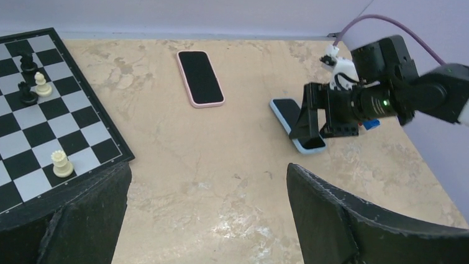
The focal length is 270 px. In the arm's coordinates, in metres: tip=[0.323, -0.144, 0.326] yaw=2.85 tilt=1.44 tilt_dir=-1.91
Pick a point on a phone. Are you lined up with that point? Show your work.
Phone: pixel (201, 81)
Where the gripper would land if lowered vertically: (152, 253)
Gap right in the image ≈ 0.055 m
Gap up in the image ≈ 0.341 m
Image right, in the arm's axes = (cos(yaw), sin(yaw)) = (cos(2.85), sin(2.85)) = (-0.958, 0.287)
Image up, in the arm's axes = (-sin(yaw), cos(yaw)) = (-0.287, -0.958)
Move = gap right × image right + gap up × image up = 0.055 × (-0.958, 0.287) + 0.341 × (-0.287, -0.958) = (-0.151, -0.311) m
Goal = tip + move = (0.323, -0.144) + (-0.151, -0.311) = (0.172, -0.455) m
Length of the move = √((-0.151)² + (-0.311)²) = 0.346 m
Lined up (within 0.02 m)? 0.346 ≥ 0.02, so no
